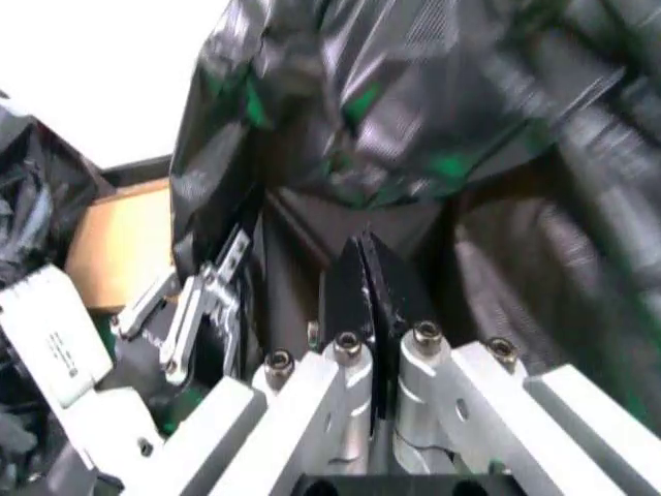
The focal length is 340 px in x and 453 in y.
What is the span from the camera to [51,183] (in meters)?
0.678

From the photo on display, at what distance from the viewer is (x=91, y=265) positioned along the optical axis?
2.237 ft

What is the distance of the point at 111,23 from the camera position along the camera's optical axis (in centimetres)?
48.1

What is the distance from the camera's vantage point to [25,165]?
677 millimetres

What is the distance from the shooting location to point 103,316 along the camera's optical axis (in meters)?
0.641

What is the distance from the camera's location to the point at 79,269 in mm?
687

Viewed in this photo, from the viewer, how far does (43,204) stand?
667mm

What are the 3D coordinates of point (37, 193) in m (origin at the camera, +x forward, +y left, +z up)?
(0.668, 0.581, 0.086)

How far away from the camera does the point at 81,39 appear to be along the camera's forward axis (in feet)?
1.667

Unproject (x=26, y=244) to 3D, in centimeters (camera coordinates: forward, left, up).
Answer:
(64.6, 58.4, 1.0)

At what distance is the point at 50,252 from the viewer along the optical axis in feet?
2.206

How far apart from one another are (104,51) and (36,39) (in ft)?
0.344

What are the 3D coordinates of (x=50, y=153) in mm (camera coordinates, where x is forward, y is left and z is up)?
(693, 577, 153)
